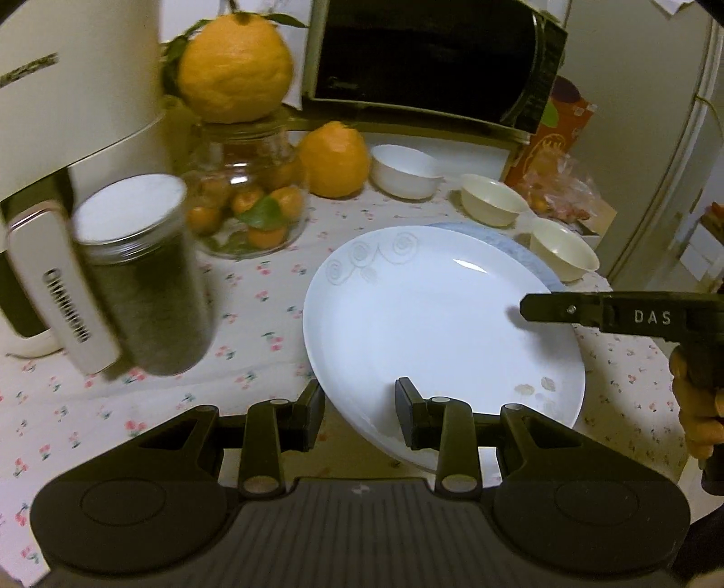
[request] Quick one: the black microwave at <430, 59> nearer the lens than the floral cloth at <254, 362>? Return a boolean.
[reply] False
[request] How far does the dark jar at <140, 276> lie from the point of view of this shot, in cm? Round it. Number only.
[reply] 15
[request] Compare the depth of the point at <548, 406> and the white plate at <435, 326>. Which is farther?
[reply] white plate at <435, 326>
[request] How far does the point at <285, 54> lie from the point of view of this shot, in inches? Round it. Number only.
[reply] 8
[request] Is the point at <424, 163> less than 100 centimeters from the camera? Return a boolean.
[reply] True
